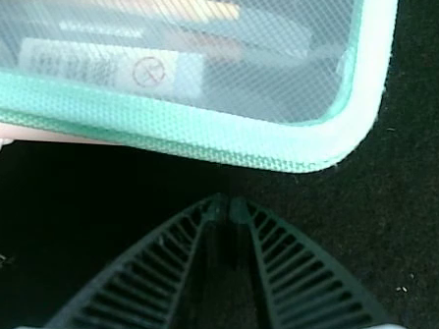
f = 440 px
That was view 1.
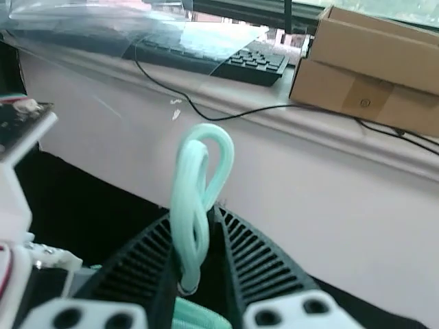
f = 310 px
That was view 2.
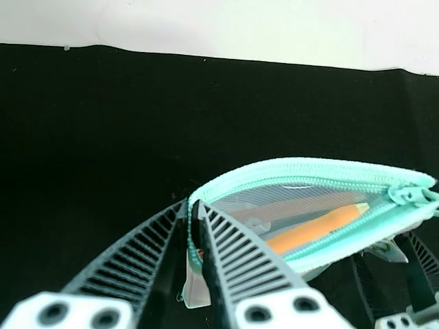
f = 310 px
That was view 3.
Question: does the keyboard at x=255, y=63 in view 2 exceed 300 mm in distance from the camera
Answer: Yes.

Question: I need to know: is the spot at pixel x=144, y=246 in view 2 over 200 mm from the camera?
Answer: No.

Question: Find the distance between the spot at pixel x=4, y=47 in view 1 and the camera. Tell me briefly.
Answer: Approximately 160 mm.

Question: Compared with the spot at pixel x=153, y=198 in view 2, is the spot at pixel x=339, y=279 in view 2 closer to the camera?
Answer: Yes.

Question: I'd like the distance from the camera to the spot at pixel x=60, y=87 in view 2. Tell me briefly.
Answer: Roughly 592 mm.

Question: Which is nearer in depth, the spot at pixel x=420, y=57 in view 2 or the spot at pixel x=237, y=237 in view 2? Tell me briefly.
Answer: The spot at pixel x=237, y=237 in view 2, it seems.

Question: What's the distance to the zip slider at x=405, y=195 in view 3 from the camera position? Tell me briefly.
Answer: That's 155 mm.

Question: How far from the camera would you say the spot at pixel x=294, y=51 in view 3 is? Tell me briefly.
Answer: The camera is 333 mm from the spot at pixel x=294, y=51 in view 3.

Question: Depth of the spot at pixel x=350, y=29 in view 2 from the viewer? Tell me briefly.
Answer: 326 mm.

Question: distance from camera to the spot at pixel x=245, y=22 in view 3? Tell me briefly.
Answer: Estimated at 337 mm.

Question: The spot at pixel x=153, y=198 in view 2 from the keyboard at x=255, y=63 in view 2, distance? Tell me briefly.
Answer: I get 342 mm.

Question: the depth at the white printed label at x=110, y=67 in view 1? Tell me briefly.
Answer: Somewhere near 153 mm.

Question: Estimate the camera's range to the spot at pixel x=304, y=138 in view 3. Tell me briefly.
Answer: It's about 308 mm away.

